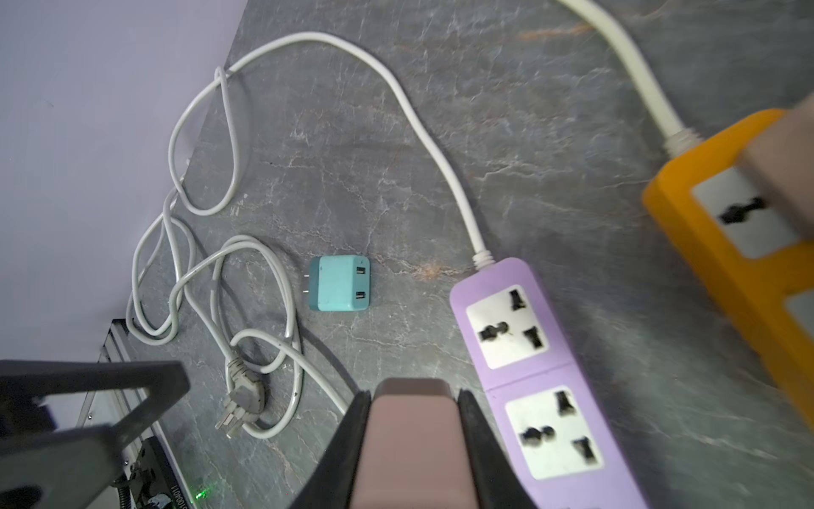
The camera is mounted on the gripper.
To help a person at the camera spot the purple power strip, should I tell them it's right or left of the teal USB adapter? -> right
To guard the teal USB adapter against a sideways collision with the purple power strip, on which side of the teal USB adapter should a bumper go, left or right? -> right
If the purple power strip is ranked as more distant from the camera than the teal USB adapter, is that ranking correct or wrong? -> wrong
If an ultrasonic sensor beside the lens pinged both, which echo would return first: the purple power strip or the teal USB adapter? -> the purple power strip
